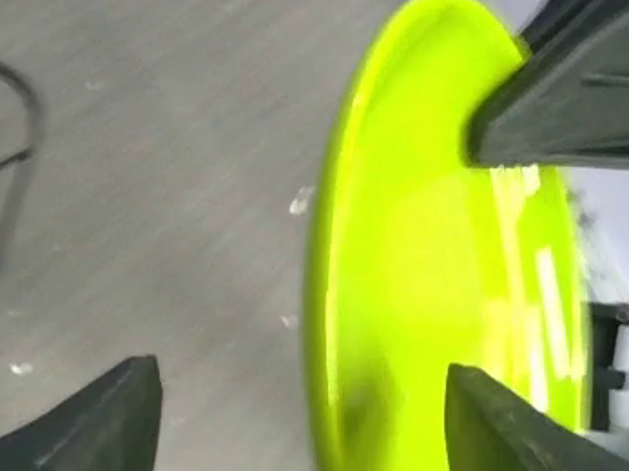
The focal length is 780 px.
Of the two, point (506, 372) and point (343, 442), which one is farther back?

point (506, 372)

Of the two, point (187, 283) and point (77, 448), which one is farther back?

point (187, 283)

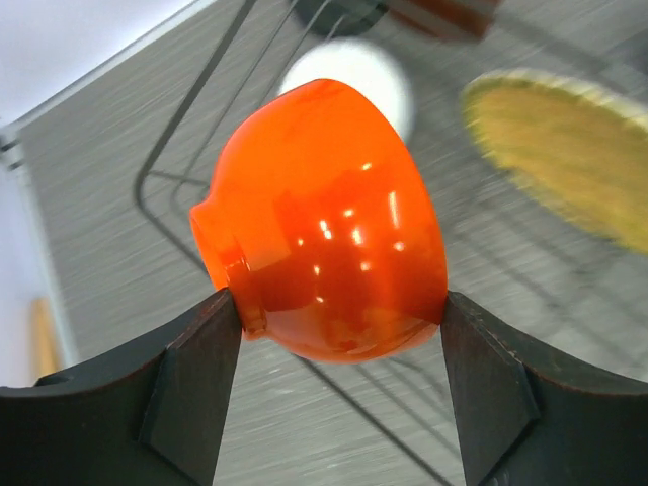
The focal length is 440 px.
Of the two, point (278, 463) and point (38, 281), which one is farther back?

point (38, 281)

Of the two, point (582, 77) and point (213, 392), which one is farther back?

point (582, 77)

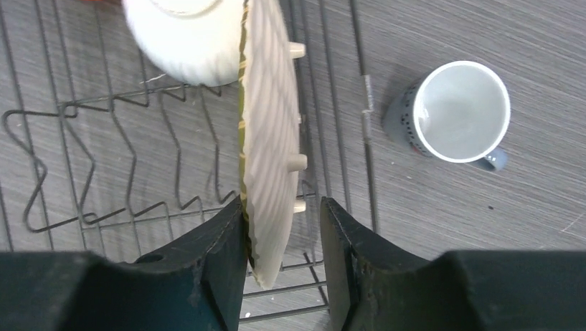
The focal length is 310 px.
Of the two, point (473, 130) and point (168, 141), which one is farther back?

point (168, 141)

